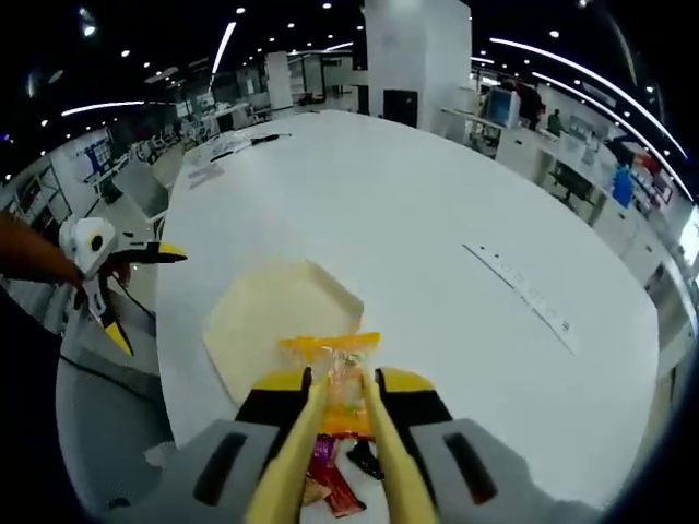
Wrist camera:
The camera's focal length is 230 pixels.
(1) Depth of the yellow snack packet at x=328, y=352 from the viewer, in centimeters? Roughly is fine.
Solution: 26 cm
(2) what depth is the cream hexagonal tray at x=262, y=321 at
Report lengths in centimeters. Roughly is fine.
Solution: 30 cm
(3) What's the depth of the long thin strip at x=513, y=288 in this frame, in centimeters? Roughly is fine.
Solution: 32 cm
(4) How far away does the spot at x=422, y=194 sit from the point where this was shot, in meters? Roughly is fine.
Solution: 0.52 m
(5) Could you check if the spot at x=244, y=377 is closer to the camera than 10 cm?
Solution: nope
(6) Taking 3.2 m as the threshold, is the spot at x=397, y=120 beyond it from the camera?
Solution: nope
